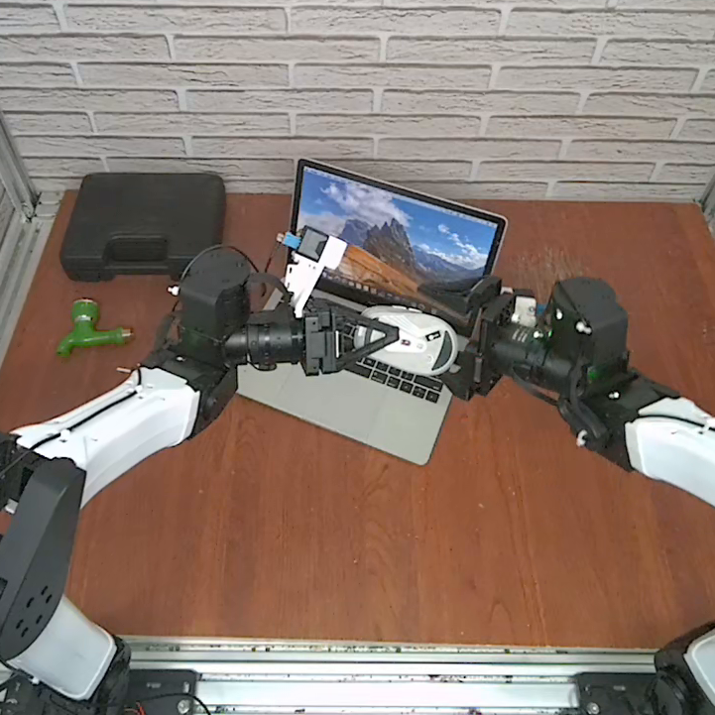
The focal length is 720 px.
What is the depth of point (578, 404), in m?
0.67
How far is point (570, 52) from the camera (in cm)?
105.3
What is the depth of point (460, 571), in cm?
85.2
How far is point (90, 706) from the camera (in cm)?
64.1
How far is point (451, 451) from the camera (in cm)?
94.9
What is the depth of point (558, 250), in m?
1.17
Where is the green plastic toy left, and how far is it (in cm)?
(86, 331), 104.3 cm
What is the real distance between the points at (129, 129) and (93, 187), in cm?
11.2
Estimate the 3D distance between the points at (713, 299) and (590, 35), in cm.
44.7
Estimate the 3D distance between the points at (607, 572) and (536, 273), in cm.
45.8
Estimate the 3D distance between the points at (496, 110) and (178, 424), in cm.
74.1
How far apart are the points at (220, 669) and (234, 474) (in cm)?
22.0
